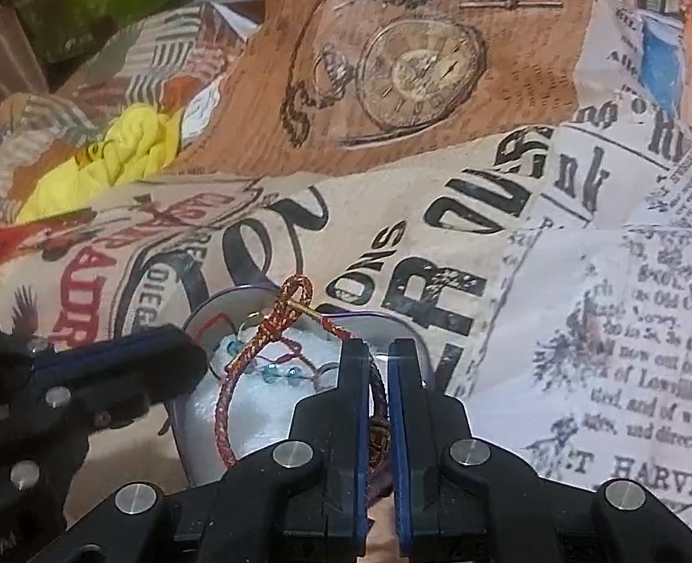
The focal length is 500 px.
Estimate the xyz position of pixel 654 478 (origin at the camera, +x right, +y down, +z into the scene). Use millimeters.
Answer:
(111, 76, 148)

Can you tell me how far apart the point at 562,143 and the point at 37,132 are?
87.1 cm

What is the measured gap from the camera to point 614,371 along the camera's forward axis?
17.9 centimetres

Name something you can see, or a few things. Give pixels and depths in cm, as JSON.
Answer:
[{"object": "tin", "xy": [190, 430], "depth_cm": 17.9}]

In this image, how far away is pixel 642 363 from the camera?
177mm

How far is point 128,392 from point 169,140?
508 millimetres

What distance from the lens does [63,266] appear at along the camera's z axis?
0.918 ft

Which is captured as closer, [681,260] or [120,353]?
[120,353]

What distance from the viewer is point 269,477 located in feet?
0.250

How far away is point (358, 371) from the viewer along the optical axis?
107 millimetres

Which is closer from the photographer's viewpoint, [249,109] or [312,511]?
[312,511]

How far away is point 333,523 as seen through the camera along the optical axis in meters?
0.071

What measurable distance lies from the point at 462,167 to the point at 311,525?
24.3 cm

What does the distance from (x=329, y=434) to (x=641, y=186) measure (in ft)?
0.861

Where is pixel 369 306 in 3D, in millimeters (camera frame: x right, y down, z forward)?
(11, 11, 227)

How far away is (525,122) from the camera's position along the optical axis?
34.1cm

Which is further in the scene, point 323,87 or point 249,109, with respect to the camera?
point 249,109

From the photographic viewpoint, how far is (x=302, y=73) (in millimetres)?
479
